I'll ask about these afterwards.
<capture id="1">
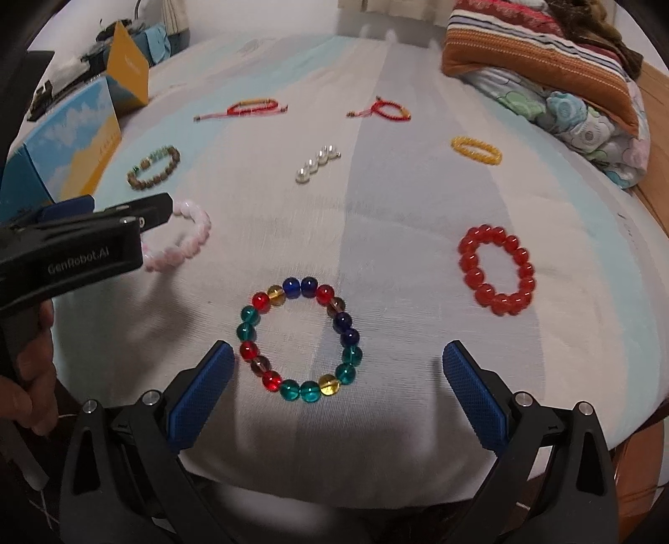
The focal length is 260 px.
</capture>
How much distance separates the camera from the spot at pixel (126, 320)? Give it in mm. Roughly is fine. 127 mm
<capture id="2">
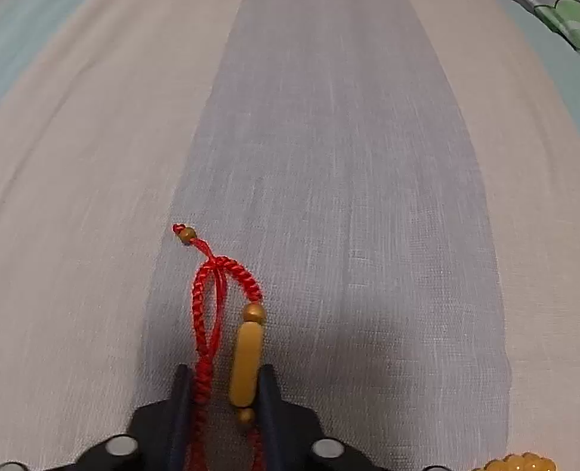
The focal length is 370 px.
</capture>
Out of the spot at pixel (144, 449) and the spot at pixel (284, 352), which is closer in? the spot at pixel (144, 449)
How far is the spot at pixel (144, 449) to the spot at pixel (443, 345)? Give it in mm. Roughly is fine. 109 mm
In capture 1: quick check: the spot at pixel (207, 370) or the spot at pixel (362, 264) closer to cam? the spot at pixel (207, 370)
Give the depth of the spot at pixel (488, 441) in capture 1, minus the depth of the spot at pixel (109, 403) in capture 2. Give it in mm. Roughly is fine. -40 mm
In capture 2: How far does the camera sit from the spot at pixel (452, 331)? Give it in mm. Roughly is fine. 130 mm
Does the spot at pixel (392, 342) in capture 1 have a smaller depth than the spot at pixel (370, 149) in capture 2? yes
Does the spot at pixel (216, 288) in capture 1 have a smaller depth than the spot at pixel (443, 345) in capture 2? no
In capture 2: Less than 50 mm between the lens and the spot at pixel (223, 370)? no
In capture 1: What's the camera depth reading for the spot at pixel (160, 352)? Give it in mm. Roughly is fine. 122 mm
